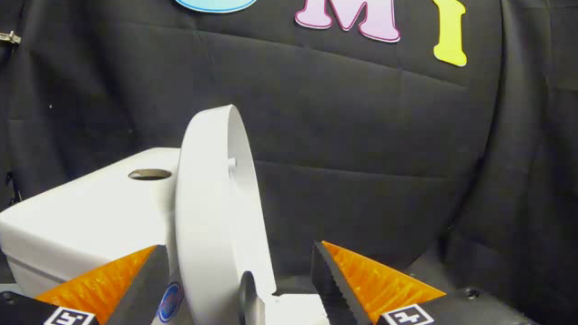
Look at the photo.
How far away from the viewer does the spot at [157, 97] sit? Close to 70.9 cm.
How far is the spot at [271, 257] from the spot at [233, 76]? Roughly 64.6 cm.
How far is the spot at [233, 76] from me, looking through this camera? Roughly 73.3 cm from the viewpoint.
farther from camera: the spot at [78, 313] or the spot at [271, 257]? I'd go with the spot at [271, 257].
Estimate the camera's range to the spot at [51, 168]. Roughly 73.0 cm.
Say the depth of the spot at [319, 145]. I'd estimate 82.5 cm.
